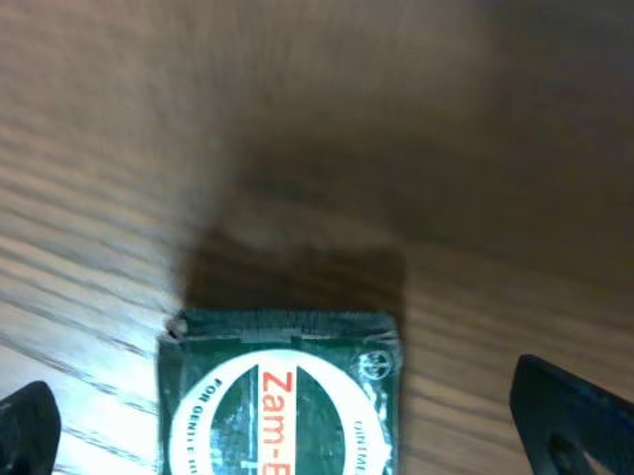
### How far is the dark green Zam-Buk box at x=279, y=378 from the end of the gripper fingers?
0.017m

